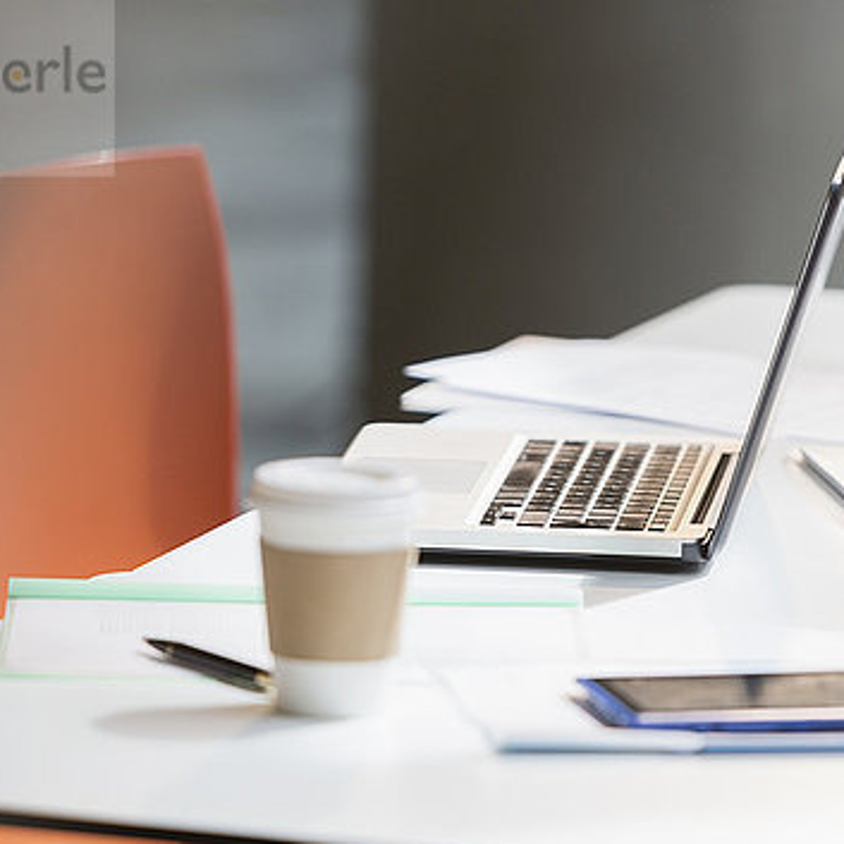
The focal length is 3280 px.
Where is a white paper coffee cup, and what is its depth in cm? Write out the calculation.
Location: (333, 579)
Endpoints: (333, 460), (333, 716)
Span in pixels = 716 - 460 = 256 px
True span ≈ 13.0 cm
Depth = focal length * true span / span in pixels = 3280 * 13.0 / 256 = 166.6 cm
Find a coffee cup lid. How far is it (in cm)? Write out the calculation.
Location: (328, 484)
Endpoints: (252, 481), (414, 486)
Span in pixels = sqrt((414 - 252)^2 + (486 - 481)^2) = 162 px
True span ≈ 8.3 cm
Depth = focal length * true span / span in pixels = 3280 * 8.3 / 162 = 168.0 cm
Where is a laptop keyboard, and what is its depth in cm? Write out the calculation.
Location: (594, 486)
Endpoints: (491, 500), (694, 472)
Span in pixels = sqrt((694 - 491)^2 + (500 - 472)^2) = 205 px
True span ≈ 13.3 cm
Depth = focal length * true span / span in pixels = 3280 * 13.3 / 205 = 212.8 cm
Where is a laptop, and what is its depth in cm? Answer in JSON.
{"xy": [603, 469], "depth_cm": 216.4}
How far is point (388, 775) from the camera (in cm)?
161.7
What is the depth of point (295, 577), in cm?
166.8
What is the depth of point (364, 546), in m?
1.660
